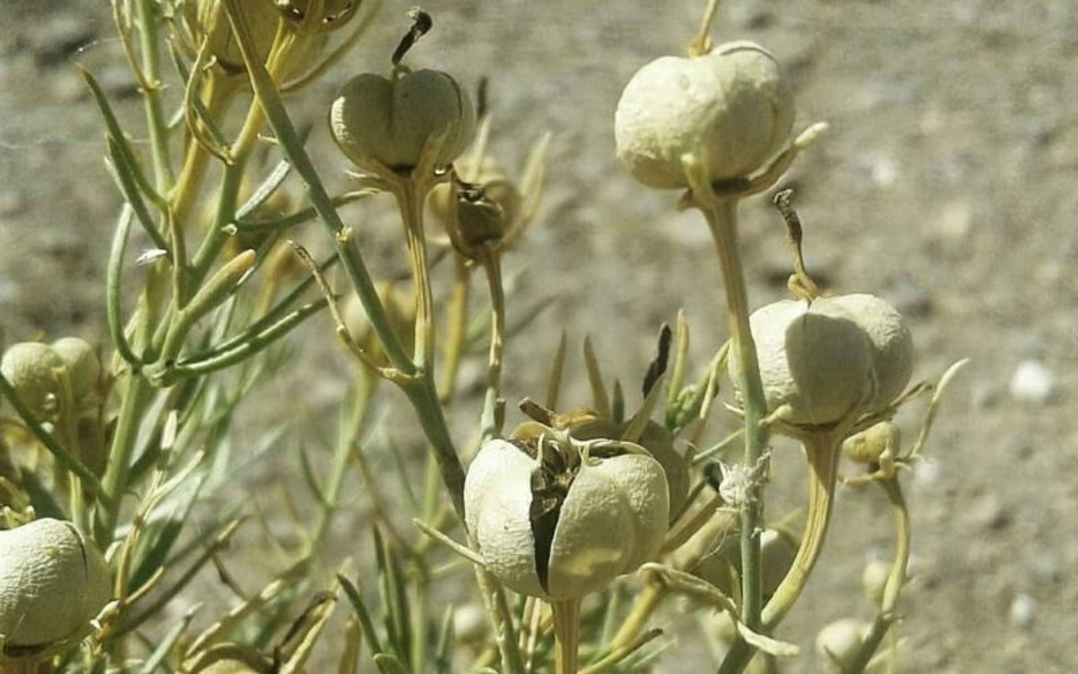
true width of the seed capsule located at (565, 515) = 10 mm
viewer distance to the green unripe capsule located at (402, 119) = 146 mm
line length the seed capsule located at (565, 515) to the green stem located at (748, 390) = 12 mm
